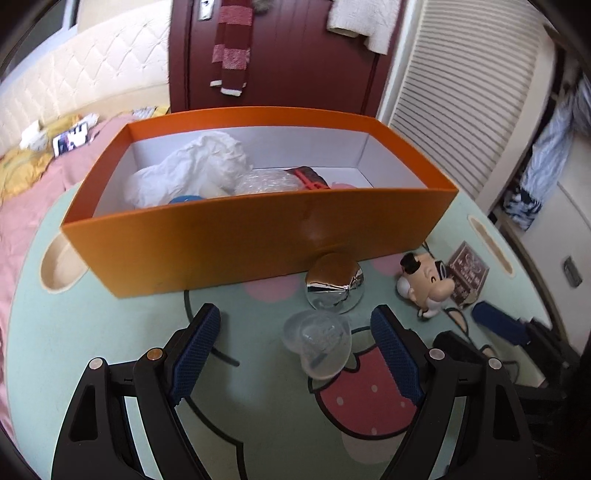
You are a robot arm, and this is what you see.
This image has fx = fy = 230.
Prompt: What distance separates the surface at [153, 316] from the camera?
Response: ~111 mm.

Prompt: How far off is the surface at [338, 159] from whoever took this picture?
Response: ~230 mm.

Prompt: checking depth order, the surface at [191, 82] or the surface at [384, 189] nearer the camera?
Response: The surface at [384, 189].

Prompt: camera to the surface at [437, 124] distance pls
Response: ~530 mm.

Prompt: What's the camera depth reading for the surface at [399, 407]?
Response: ~95 mm.

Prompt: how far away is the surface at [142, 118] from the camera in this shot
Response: ~500 mm.

